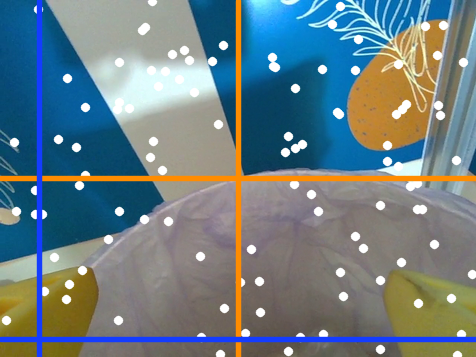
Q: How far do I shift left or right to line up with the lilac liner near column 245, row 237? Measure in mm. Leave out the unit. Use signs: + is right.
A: 4
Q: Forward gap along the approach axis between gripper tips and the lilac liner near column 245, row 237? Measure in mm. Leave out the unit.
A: 116
